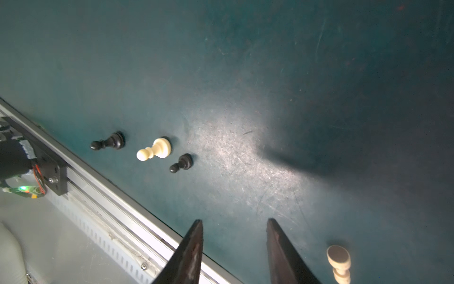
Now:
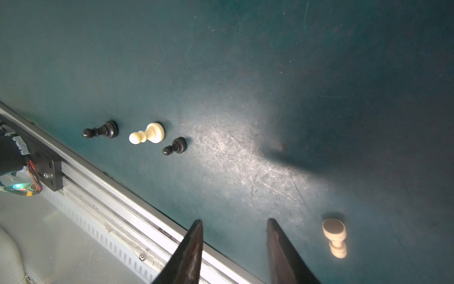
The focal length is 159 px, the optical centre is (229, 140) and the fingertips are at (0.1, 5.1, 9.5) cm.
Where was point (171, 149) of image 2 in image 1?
[177, 166]
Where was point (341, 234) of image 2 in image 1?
[346, 264]
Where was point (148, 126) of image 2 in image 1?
[155, 142]
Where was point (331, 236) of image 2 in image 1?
[336, 264]
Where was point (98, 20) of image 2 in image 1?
[109, 36]
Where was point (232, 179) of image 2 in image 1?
[237, 198]
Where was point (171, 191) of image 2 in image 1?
[176, 204]
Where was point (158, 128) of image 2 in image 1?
[165, 144]
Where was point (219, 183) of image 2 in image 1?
[224, 201]
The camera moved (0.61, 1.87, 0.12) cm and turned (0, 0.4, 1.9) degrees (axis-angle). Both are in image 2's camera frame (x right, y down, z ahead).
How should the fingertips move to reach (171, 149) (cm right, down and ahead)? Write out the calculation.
Same point in image 1: (177, 166)
Lens distortion: small
Corrected for the turn = (177, 166) rotated by (0, -0.4, -1.9) degrees = (177, 168)
Disparity in y = 168 - 149 = 19 px
Pixels from centre = 168 - 140 = 28 px
Depth = (focal length * move down - pixels from centre * move ahead) / disparity = (159 * 1.87 - 28 * 0.12) / 19 = (297.33 - 3.36) / 19 = 293.97 / 19 = 15.5 cm
Right of the camera = (x - centre x) * depth / focal length = (171 - 229) * 15.5 / 159 = -5.7 cm
Down from the camera = (y - centre y) * depth / focal length = (149 - 140) * 15.5 / 159 = 0.9 cm
From the fingertips = (right, down, depth) - fingertips = (-5.7, 0.9, 15.5) - (0.1, 5.1, 9.5) = (-5.8, -4.2, 6.0) cm
Between the fingers? no
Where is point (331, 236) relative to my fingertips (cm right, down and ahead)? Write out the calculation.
Same point in image 1: (336, 264)
Lens distortion: small
Corrected for the turn = (336, 264) rotated by (0, -0.4, -1.9) degrees = (338, 260)
Disparity in y = 260 - 236 = 24 px
Pixels from centre = 260 - 140 = 120 px
Depth = (focal length * move down - pixels from centre * move ahead) / disparity = (159 * 1.87 - 120 * 0.12) / 24 = (297.33 - 14.4) / 24 = 282.93 / 24 = 11.8 cm
Right of the camera ~ 7.6 cm
Down from the camera ~ 6.6 cm
From the fingertips = (right, down, depth) - fingertips = (7.6, 6.6, 11.8) - (0.1, 5.1, 9.5) = (7.5, 1.5, 2.3) cm
Between the fingers? no
